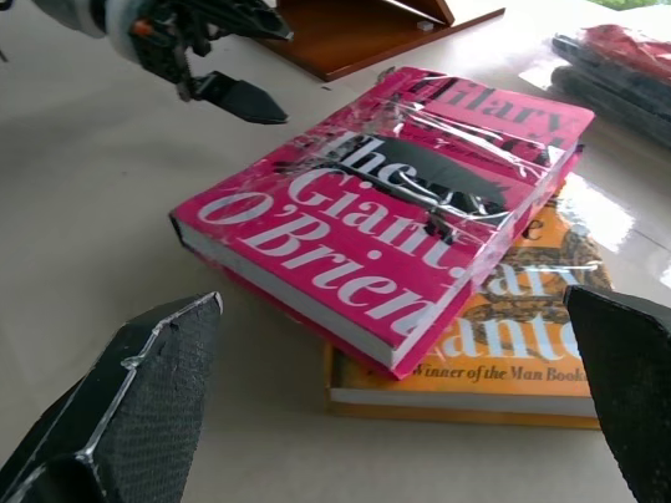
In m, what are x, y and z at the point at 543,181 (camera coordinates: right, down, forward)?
(0.105, -0.036, 0.245)

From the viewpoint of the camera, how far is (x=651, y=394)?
7.1cm

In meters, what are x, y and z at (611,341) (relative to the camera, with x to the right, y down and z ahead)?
(0.048, 0.016, 0.083)

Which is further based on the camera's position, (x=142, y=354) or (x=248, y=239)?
(x=248, y=239)

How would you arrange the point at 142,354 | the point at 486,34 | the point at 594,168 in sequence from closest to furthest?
the point at 142,354
the point at 594,168
the point at 486,34

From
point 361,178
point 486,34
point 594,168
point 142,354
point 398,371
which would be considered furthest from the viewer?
point 486,34

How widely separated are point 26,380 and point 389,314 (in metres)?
0.20

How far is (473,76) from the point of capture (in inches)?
17.60

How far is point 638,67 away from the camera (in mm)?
356

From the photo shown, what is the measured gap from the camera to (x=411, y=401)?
0.21 meters

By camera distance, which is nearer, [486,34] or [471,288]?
[471,288]

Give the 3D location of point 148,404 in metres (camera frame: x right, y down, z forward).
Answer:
(-0.026, 0.022, 0.069)

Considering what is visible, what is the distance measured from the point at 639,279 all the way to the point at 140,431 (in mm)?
301

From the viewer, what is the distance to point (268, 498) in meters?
0.21

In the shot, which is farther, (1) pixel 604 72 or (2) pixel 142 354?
(1) pixel 604 72

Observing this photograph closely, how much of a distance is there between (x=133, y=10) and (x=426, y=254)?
240 millimetres

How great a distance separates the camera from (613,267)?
292 mm

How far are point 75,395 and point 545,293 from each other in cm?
21.2

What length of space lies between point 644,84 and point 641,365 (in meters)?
0.36

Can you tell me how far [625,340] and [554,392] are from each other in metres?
0.13

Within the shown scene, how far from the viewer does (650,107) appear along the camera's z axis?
1.171 ft

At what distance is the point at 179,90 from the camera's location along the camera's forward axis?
33.2cm

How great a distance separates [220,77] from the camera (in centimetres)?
33.7
